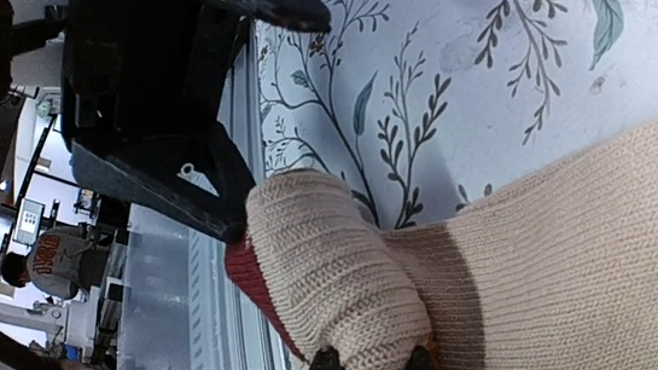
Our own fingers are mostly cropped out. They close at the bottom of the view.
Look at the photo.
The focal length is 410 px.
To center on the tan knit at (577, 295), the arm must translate right.
